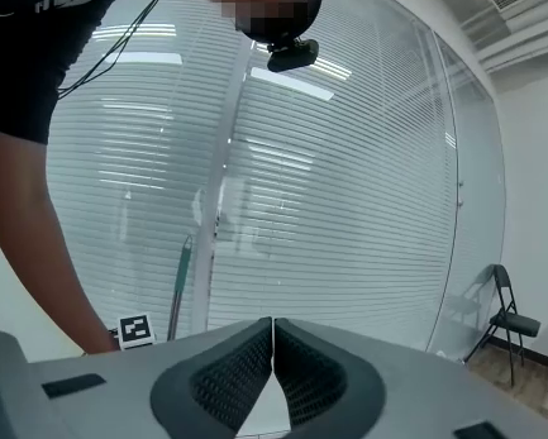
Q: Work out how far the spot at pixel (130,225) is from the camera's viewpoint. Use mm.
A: 403 millimetres
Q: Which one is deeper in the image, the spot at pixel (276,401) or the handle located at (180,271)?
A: the spot at pixel (276,401)
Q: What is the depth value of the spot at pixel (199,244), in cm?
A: 44.8 centimetres
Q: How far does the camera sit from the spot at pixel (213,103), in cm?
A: 44.7 centimetres
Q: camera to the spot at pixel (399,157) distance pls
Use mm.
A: 609 millimetres
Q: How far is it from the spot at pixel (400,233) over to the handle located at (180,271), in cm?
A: 71.3 centimetres
